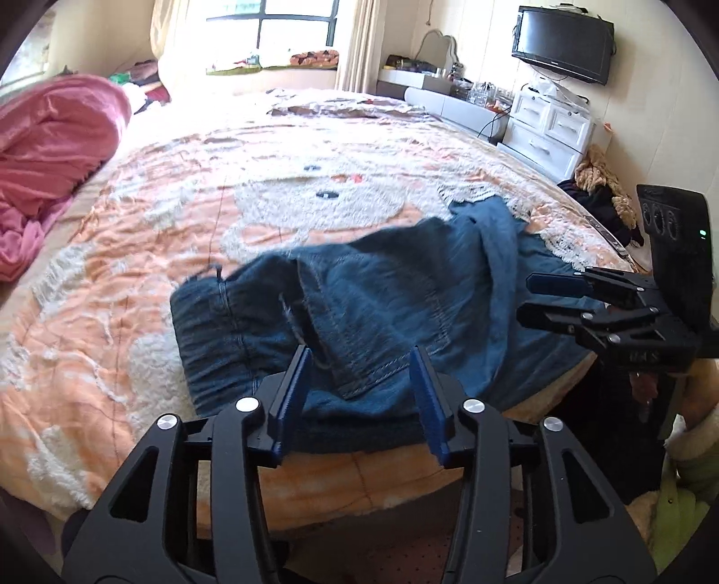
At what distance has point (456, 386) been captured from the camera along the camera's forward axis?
0.286 feet

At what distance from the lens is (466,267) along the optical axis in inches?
9.24

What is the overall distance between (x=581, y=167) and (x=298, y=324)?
5.068 feet

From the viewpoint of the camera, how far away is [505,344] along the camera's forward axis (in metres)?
0.198

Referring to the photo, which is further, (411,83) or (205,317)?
(411,83)

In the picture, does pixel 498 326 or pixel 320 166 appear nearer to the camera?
pixel 498 326

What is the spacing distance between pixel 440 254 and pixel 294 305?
0.138 m

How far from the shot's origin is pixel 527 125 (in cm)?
118.0

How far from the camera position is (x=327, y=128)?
0.678 meters

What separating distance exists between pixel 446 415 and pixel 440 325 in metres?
0.137

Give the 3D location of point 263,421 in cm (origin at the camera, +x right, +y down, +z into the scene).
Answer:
(-2.8, 4.0, 7.2)

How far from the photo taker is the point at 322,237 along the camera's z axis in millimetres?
294

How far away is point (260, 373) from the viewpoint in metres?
0.137

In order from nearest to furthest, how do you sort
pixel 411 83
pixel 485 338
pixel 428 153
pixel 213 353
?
pixel 213 353, pixel 485 338, pixel 428 153, pixel 411 83

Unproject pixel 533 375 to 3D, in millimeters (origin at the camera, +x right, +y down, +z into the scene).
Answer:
(147, 75, 190)

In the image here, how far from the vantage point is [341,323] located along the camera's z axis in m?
0.163

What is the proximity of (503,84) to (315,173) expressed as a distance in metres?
2.124
